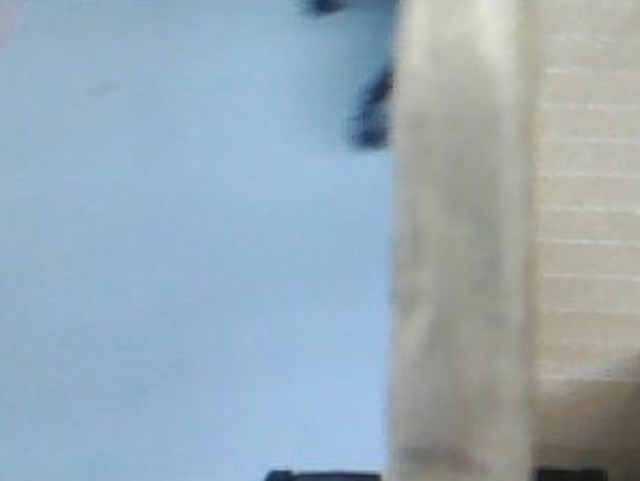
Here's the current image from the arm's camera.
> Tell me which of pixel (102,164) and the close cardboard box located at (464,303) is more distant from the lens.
pixel (102,164)
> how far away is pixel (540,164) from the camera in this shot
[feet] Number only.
0.8
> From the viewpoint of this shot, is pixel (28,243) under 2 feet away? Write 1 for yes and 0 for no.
0
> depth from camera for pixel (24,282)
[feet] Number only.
4.5
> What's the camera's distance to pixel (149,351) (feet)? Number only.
4.3
